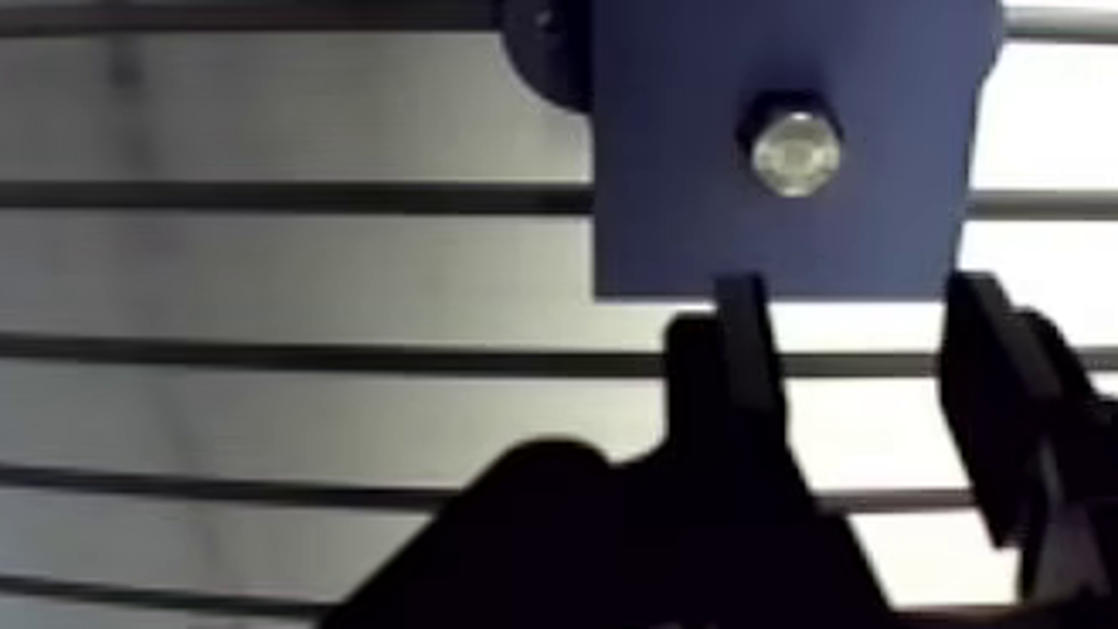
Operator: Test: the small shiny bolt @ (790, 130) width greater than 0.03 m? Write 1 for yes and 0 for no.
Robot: 0
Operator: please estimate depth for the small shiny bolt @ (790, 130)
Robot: 239 mm
